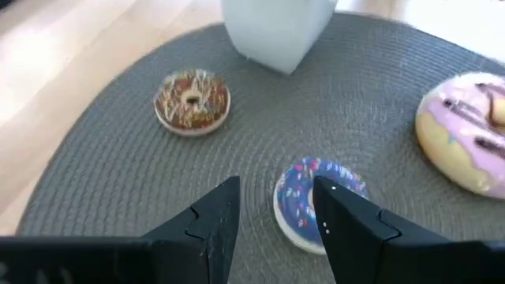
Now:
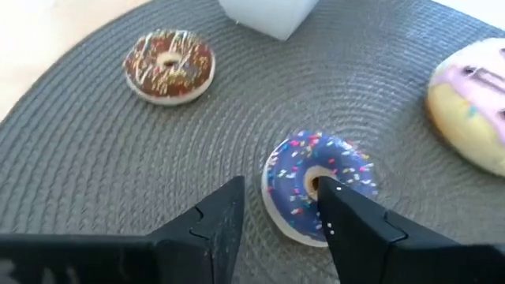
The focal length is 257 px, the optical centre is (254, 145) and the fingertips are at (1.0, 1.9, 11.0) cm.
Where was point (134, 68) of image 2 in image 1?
[164, 107]
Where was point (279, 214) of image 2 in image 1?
[289, 227]
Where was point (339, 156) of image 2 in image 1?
[338, 178]
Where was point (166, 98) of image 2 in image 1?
[191, 130]
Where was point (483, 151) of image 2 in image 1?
[463, 173]
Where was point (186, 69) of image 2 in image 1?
[207, 107]
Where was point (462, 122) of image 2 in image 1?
[443, 148]
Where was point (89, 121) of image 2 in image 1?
[125, 151]
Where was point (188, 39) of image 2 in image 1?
[208, 80]
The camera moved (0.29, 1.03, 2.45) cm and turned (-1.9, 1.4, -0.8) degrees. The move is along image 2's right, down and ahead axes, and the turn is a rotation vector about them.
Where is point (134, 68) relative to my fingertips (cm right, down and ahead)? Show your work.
In image 1: (164, 107)
Lens distortion: small
With the camera's turn undone = (164, 107) rotated by (1.9, -1.4, 0.8) degrees = (157, 97)
Disparity in y = 97 - 68 = 29 px
Pixels from centre = 97 - 145 = -48 px
Depth = (focal length * move down - pixels from centre * move ahead) / disparity = (257 * 1.03 - (-48) * 2.45) / 29 = (264.71 - (-117.6)) / 29 = 382.31 / 29 = 13.2 cm
Right of the camera = (x - centre x) * depth / focal length = (134 - 254) * 13.2 / 257 = -6.2 cm
Down from the camera = (y - centre y) * depth / focal length = (68 - 145) * 13.2 / 257 = -4.0 cm
From the fingertips = (right, down, depth) - fingertips = (-6.2, -4.0, 13.2) - (1.0, 1.9, 11.0) = (-7.2, -5.9, 2.2) cm
Between the fingers? no
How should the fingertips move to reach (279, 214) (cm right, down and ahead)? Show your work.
In image 1: (289, 227)
Lens distortion: small
With the camera's turn undone = (289, 227) rotated by (1.9, -1.4, 0.8) degrees = (281, 218)
Disparity in y = 218 - 214 = 4 px, too small to triangulate
Depth: about 10.9 cm
Right of the camera = (x - centre x) * depth / focal length = (279 - 254) * 10.9 / 257 = 1.1 cm
Down from the camera = (y - centre y) * depth / focal length = (214 - 145) * 10.9 / 257 = 2.9 cm
From the fingertips = (right, down, depth) - fingertips = (1.1, 2.9, 10.9) - (1.0, 1.9, 11.0) = (0.1, 1.0, -0.1) cm
Between the fingers? yes
